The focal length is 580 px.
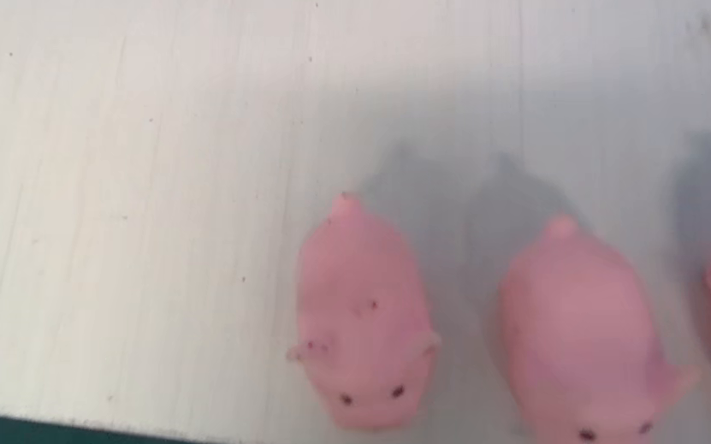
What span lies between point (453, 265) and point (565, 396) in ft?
0.131

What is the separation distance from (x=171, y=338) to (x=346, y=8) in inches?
4.08

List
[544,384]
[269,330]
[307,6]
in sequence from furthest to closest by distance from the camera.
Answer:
[307,6] → [269,330] → [544,384]

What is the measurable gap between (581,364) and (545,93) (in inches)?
2.75

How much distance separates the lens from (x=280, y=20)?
17.2 centimetres

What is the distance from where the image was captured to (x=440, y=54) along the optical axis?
6.53 inches

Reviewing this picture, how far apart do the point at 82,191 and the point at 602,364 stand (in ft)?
0.466

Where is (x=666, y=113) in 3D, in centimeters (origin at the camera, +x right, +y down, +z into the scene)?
(8.0, -2.7, 15.7)

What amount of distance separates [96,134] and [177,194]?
34 mm

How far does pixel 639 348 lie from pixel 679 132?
2.35 inches

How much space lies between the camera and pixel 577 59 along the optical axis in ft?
0.534

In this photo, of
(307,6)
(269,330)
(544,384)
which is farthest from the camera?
(307,6)

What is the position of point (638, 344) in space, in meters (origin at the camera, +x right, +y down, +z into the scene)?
(0.057, 0.023, 0.127)

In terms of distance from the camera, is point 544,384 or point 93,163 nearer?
point 544,384

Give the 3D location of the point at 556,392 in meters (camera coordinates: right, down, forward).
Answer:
(0.040, 0.032, 0.126)

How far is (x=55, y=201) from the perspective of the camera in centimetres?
16.5

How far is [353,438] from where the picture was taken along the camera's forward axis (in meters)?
0.147

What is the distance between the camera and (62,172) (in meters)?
0.166

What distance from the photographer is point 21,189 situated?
0.166 m

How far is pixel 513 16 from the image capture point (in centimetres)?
16.7

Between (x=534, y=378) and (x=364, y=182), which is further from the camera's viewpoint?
(x=364, y=182)

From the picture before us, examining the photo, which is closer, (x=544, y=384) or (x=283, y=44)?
(x=544, y=384)

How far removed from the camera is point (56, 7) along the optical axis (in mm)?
180
